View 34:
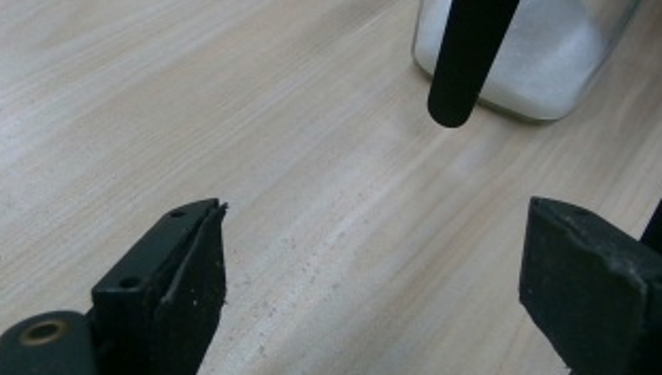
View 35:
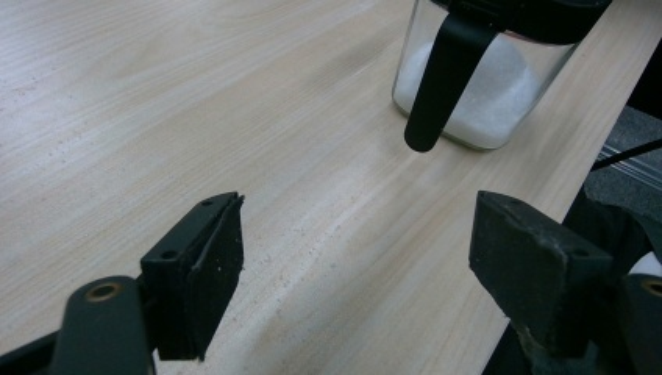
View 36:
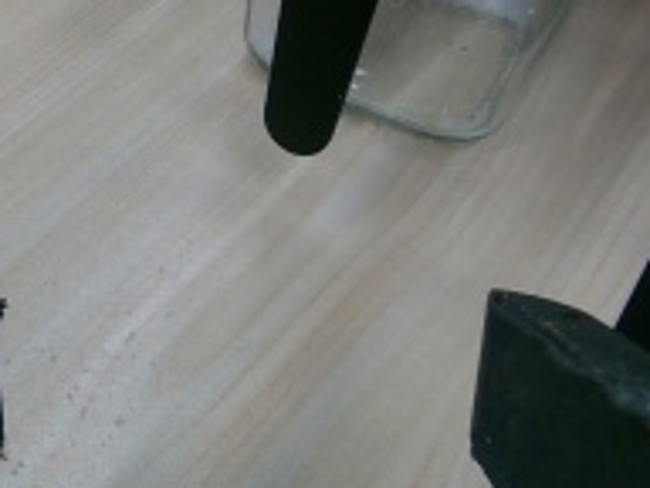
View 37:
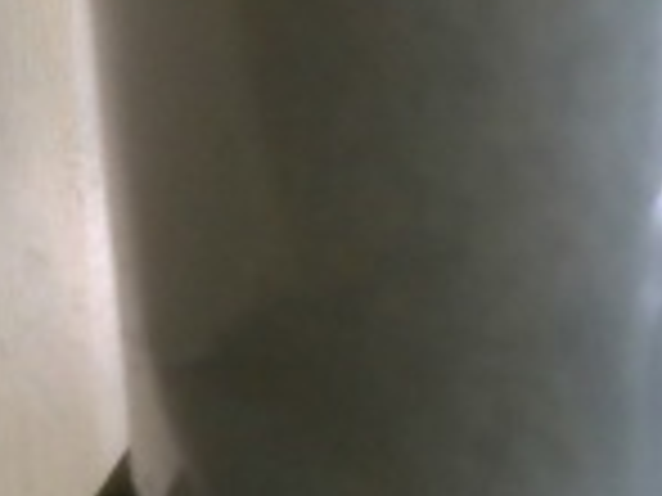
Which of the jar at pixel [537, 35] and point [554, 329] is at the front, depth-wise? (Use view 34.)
Point [554, 329]
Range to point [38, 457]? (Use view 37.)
8.5 inches
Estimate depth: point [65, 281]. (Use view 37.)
9.1 inches
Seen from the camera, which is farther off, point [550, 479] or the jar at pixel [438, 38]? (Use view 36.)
The jar at pixel [438, 38]
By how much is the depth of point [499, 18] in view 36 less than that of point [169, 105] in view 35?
1.2 inches
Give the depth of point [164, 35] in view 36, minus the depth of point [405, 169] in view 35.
1.1 inches
